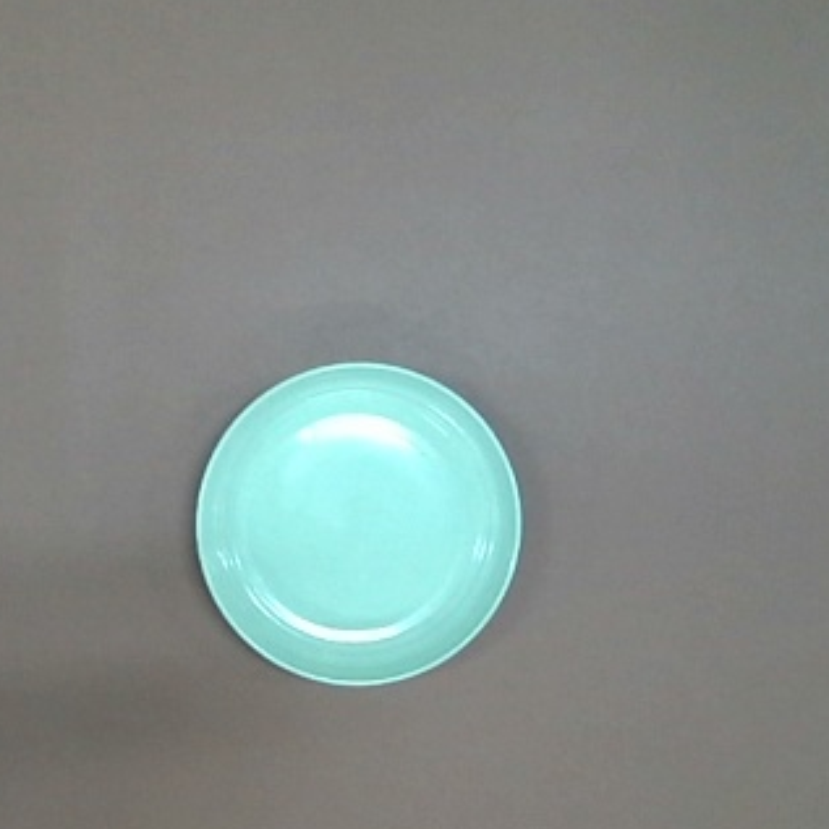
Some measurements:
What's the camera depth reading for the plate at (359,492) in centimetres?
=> 63.8 cm
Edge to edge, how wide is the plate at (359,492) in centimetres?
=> 19.8 cm
